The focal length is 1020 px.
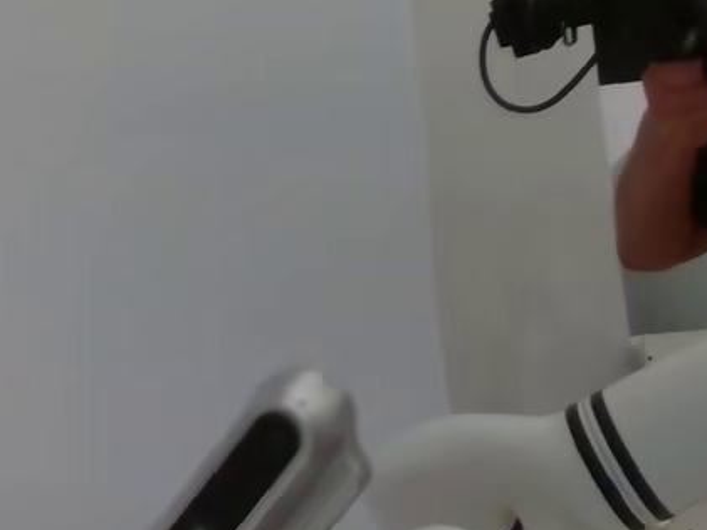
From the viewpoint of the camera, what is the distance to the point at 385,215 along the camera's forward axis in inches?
30.79

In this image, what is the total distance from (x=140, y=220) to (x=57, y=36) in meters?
0.16

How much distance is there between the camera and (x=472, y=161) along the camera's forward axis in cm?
177.7

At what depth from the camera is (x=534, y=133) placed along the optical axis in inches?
70.53

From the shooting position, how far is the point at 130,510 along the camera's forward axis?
0.74 m

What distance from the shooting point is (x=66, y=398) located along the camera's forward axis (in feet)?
2.45

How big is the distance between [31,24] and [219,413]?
333 millimetres

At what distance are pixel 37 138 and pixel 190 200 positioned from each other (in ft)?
0.41

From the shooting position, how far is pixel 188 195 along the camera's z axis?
2.533ft

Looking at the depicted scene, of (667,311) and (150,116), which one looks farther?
(667,311)

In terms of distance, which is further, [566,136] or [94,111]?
[566,136]

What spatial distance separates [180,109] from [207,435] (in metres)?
0.25

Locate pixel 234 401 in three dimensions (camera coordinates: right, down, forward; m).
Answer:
(-0.088, 0.102, 0.755)

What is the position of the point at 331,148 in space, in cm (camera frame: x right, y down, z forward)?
(-1.7, -9.0, 78.5)

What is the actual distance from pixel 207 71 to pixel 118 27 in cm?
7.7

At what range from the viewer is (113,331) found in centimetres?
75.6

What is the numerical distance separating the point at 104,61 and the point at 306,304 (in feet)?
0.80

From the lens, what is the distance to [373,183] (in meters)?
0.79

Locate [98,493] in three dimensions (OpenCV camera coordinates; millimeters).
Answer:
(-186, 167, 740)

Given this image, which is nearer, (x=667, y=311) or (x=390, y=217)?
(x=390, y=217)

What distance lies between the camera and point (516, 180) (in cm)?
177.7
